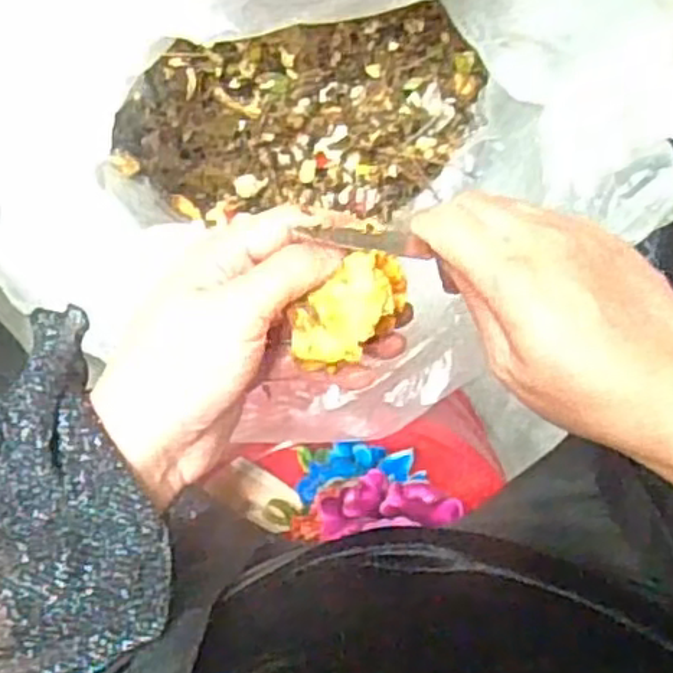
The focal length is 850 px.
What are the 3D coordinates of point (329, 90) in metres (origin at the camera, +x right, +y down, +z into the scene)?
(-0.005, -0.181, 0.619)

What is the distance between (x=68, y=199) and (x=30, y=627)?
21.47 inches

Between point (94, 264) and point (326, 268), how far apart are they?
0.500m

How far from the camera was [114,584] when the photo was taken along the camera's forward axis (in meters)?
0.297

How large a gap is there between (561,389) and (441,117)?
389 millimetres

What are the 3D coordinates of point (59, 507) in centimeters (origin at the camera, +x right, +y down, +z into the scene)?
(-9.4, 5.8, 29.0)

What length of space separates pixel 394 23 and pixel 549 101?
15.2cm

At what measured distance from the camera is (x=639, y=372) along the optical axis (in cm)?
31.0

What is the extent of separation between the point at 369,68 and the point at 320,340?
356 mm

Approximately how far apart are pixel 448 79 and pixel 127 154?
10.64 inches

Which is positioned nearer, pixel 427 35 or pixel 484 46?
pixel 484 46

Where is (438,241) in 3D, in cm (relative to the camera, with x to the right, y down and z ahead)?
(4.2, -3.9, 34.2)

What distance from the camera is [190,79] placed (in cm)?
64.8

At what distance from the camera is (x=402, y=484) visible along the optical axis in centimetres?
51.2

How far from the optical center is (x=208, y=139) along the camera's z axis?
0.653 metres

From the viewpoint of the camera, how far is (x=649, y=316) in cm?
32.3

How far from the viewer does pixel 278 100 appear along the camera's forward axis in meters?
0.621

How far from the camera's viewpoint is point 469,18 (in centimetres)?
57.6

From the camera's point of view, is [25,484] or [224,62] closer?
[25,484]

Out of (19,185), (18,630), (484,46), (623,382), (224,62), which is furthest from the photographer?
(19,185)

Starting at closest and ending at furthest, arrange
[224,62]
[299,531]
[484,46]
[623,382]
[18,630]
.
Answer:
[18,630], [623,382], [299,531], [484,46], [224,62]

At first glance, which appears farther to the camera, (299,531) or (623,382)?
(299,531)

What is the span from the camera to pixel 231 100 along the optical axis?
2.088 ft
